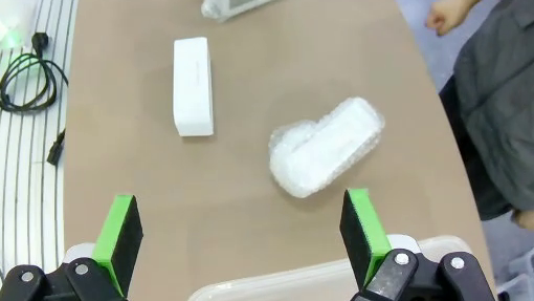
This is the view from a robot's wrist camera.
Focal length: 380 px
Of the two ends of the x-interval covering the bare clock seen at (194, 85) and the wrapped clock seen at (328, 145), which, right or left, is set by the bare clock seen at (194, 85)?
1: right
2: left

2

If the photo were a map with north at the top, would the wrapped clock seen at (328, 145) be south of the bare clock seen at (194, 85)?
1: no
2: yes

2

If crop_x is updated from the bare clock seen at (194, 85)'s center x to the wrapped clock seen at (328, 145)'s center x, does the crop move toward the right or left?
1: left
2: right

2

